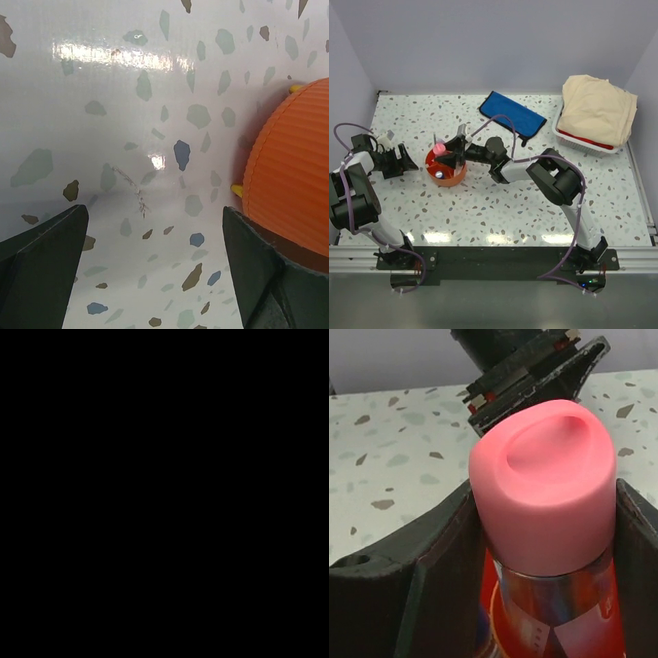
In a straight line, how far is the tub @ (509,638) from the fingertips (cm)?
Answer:
6.0 centimeters
my fingertips and the tube @ (544,459): how far apart (cm)?
Answer:
3.9 centimeters
